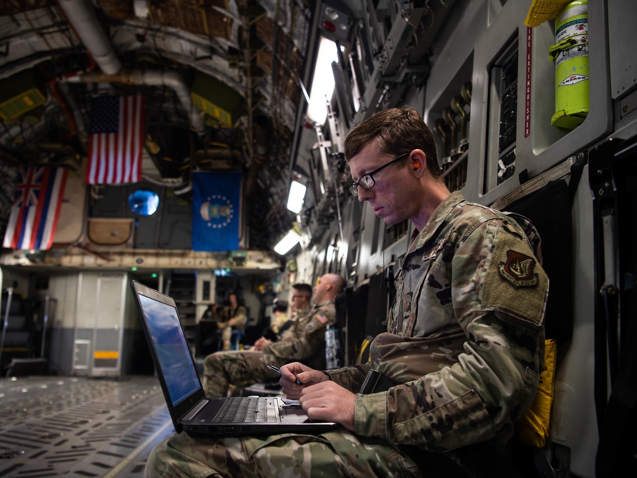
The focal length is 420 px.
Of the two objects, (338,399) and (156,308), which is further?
(156,308)

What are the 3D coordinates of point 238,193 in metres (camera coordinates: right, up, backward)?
(-1.93, 1.10, -10.00)

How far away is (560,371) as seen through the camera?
1193mm

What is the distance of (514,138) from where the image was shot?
178 cm

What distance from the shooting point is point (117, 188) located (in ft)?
38.2

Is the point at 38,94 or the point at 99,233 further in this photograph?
the point at 99,233

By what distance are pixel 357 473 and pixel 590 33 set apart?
1.39m

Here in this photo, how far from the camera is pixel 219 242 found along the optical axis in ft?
31.8

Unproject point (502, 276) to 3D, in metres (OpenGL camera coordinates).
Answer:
(0.43, -0.09, -1.00)

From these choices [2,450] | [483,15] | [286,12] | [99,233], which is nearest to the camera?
[483,15]

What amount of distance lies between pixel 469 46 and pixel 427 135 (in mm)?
1130

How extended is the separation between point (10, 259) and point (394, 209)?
40.3 feet

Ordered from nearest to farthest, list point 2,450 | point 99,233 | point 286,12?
1. point 2,450
2. point 286,12
3. point 99,233

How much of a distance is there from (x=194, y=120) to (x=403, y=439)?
8691 millimetres

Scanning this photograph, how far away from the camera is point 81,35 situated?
612 centimetres

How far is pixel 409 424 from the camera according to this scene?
974 millimetres

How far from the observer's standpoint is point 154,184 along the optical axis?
11910 millimetres

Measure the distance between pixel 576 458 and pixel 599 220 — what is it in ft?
1.97

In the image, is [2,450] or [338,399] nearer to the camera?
[338,399]

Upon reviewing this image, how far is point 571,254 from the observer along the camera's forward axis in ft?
3.95

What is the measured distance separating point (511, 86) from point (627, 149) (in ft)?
3.28

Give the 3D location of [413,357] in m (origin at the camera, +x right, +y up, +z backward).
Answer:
(0.27, -0.33, -1.18)

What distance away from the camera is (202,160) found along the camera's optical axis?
10.4m
